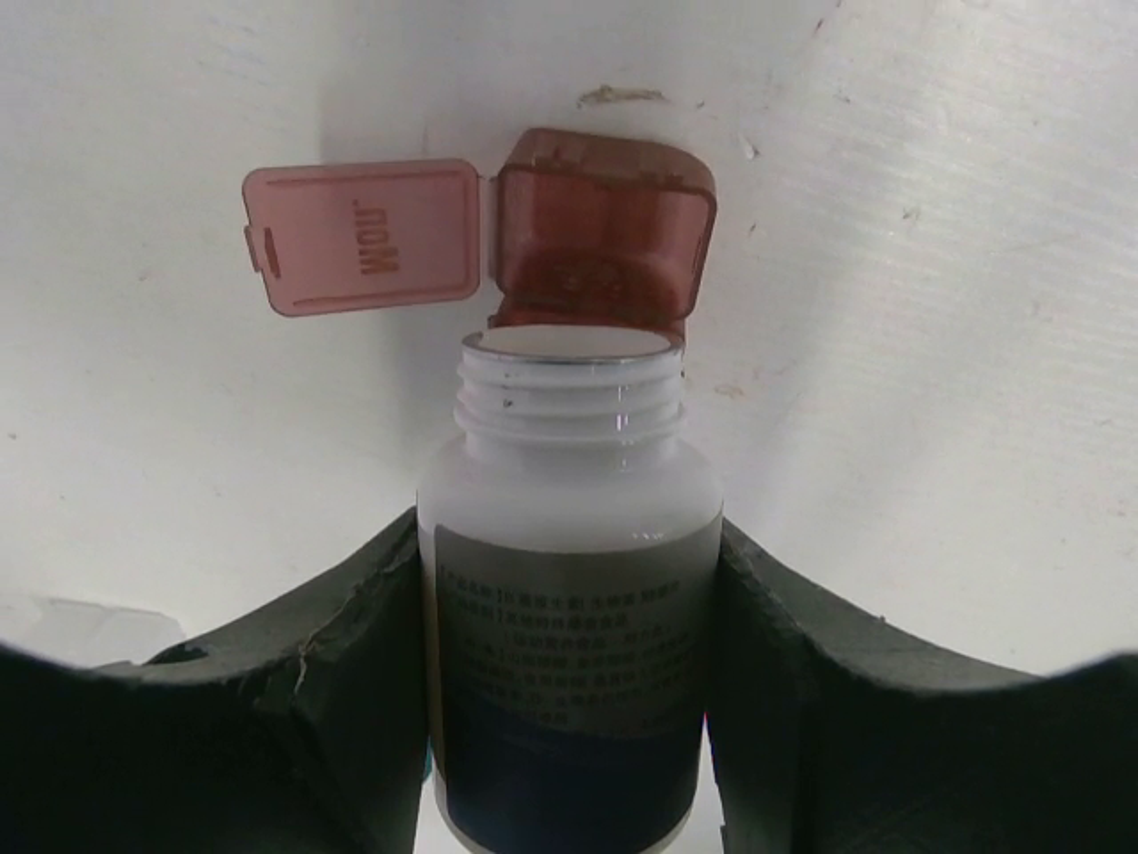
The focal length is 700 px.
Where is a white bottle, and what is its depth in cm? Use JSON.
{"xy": [571, 511], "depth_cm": 9.6}
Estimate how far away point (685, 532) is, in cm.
10.1
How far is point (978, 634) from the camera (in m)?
0.223
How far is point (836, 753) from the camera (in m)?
0.063
